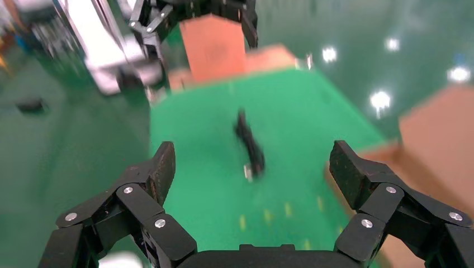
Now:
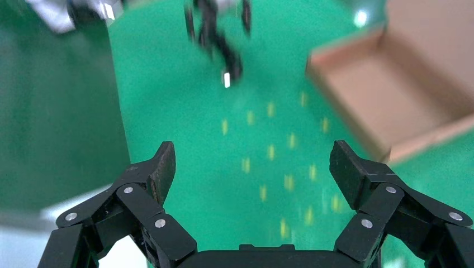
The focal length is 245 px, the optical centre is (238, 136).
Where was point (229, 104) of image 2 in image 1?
[249, 200]
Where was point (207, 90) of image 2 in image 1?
[230, 183]
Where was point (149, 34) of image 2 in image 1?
[186, 121]
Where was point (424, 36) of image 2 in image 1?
[437, 160]
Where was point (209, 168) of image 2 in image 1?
hidden
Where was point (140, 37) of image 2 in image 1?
[177, 123]
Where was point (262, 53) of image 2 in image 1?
[284, 152]
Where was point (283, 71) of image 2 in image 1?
[302, 173]
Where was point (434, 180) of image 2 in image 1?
out of view
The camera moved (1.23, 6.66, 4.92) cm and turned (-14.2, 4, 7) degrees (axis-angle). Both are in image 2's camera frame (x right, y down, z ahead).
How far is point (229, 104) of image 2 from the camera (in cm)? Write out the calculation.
Same point in image 1: (249, 200)
Lens distortion: small
Without the rotation = (249, 200) rotated by (14.2, -4, -7) degrees = (236, 137)
Parallax in y = 137 − 104 = 33 px
Pixels from centre = 137 − 136 = 1 px
Depth = (focal length × move down − pixels from centre × move ahead) / parallax = (245 × 6.66 − 1 × 4.92) / 33 = (1631.7 − 4.92) / 33 = 1626.78 / 33 = 49.3 cm
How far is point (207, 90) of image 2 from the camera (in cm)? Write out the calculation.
Same point in image 1: (230, 183)
Lens distortion: small
Without the rotation = (230, 183) rotated by (14.2, -4, -7) degrees = (215, 124)
Parallax in y = 124 − 90 = 34 px
Pixels from centre = 124 − 136 = -12 px
Depth = (focal length × move down − pixels from centre × move ahead) / parallax = (245 × 6.66 − (-12) × 4.92) / 34 = (1631.7 − (-59.04)) / 34 = 1690.74 / 34 = 49.7 cm
